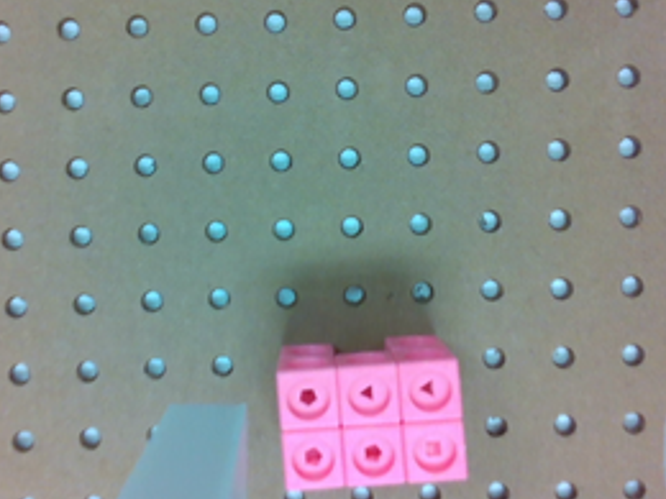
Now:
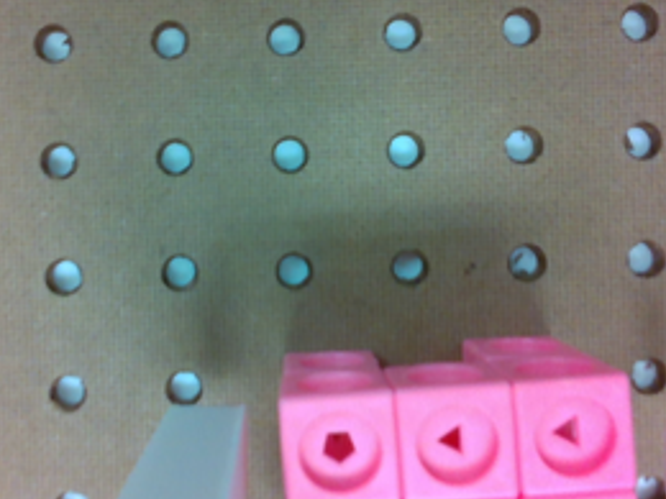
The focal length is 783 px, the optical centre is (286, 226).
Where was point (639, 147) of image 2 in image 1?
[489, 222]
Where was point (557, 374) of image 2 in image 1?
[424, 358]
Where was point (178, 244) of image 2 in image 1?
[218, 281]
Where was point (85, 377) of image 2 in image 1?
[165, 359]
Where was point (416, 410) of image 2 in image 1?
[348, 377]
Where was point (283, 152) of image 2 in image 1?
[280, 226]
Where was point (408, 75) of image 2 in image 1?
[353, 183]
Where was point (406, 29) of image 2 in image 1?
[352, 156]
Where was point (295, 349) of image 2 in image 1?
[287, 343]
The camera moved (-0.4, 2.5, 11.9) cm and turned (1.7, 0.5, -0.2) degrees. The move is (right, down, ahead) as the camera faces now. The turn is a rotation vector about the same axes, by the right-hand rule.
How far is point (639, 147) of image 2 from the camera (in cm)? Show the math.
In image 1: (489, 222)
Lens distortion: small
Without the rotation = (489, 222) rotated by (-1.7, -0.5, 0.2) degrees = (482, 246)
Parallax in x = 482 - 639 = -157 px
Pixels from centre = 482 - 286 = 196 px
Depth = (focal length * move right - pixels from centre * move ahead) / parallax = (783 * (-0.4) - 196 * 11.9) / (-157) = (-313.2 - 2332.4) / (-157) = -2645.6 / (-157) = 16.9 cm
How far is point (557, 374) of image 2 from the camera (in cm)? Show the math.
In image 1: (424, 358)
Lens distortion: small
Without the rotation = (424, 358) rotated by (-1.7, -0.5, 0.2) degrees = (417, 382)
Parallax in x = 417 - 557 = -140 px
Pixels from centre = 417 - 286 = 131 px
Depth = (focal length * move right - pixels from centre * move ahead) / parallax = (783 * (-0.4) - 131 * 11.9) / (-140) = (-313.2 - 1558.9) / (-140) = -1872.1 / (-140) = 13.4 cm
